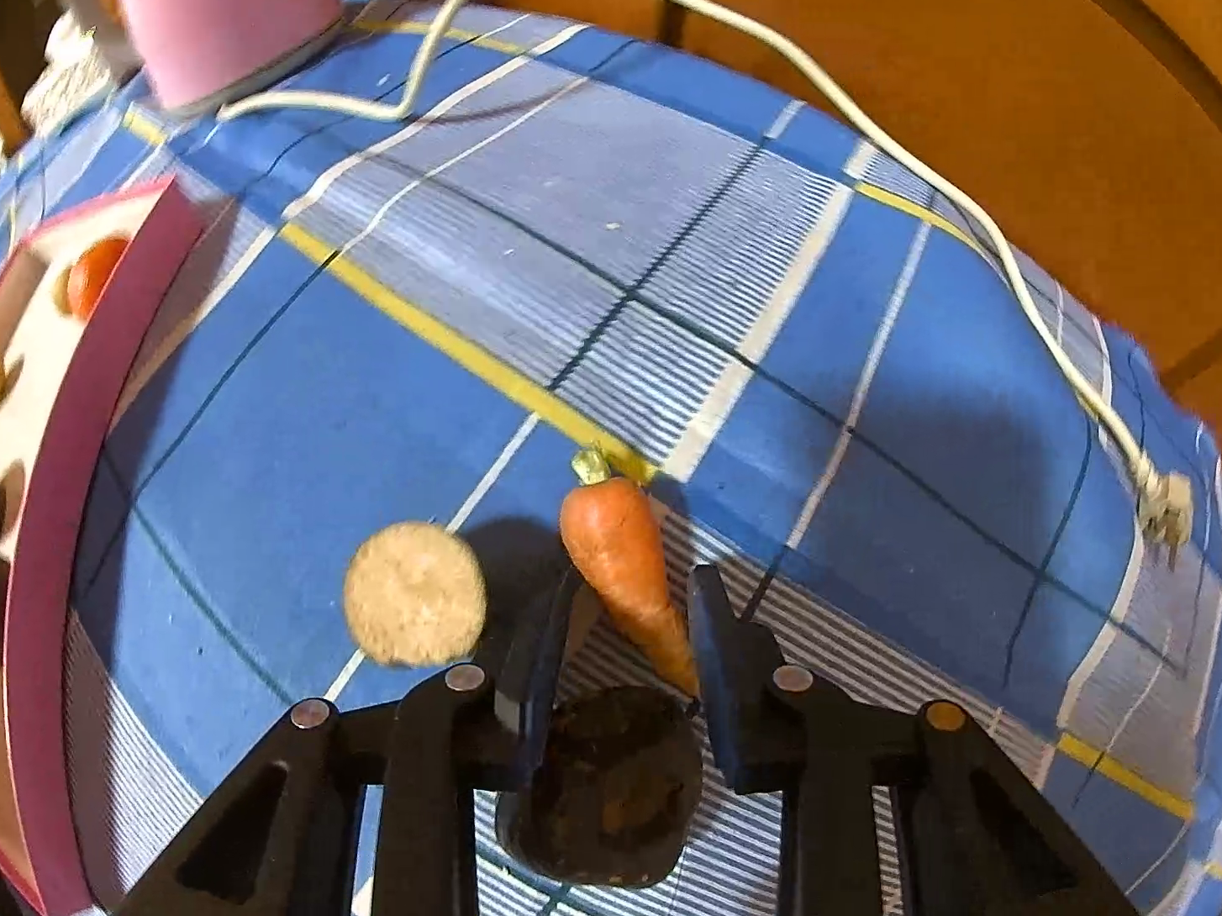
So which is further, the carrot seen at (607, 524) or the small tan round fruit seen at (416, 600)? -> As for the carrot seen at (607, 524) and the small tan round fruit seen at (416, 600), the farther away is the carrot.
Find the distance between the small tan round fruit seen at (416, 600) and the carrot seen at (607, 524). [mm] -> Taking depth into account, the small tan round fruit seen at (416, 600) and the carrot seen at (607, 524) are 46 mm apart.
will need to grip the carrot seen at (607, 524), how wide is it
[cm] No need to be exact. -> Edge to edge, the carrot seen at (607, 524) spans 2 cm.
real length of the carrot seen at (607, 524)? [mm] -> Tip to tip, the carrot seen at (607, 524) measures about 61 mm.
